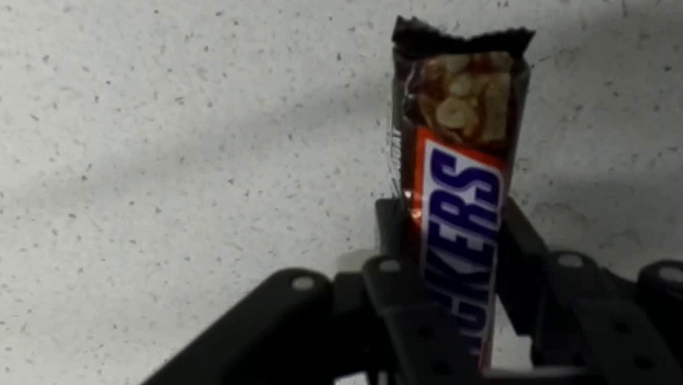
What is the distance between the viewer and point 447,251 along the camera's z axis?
0.485 feet

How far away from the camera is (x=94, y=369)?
297 millimetres

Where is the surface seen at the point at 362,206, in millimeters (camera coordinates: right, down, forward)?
(9, 6, 245)

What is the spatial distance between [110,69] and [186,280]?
9.8 cm

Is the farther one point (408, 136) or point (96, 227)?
point (96, 227)

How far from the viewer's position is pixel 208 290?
270 millimetres

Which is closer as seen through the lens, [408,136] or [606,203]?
[408,136]

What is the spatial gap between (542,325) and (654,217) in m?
0.14

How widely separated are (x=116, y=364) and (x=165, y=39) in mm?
165

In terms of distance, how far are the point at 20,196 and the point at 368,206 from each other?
0.494ft

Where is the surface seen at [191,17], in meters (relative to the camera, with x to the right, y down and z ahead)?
(-0.055, -0.064, 0.217)

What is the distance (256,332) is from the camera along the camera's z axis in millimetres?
105

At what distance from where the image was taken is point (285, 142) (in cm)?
23.5

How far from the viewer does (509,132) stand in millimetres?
137

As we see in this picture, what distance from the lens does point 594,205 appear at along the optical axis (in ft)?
0.77

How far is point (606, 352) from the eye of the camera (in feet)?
0.30

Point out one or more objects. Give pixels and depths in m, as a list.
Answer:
- chocolate bar (460, 106): 0.135 m

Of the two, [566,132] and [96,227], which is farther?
[96,227]
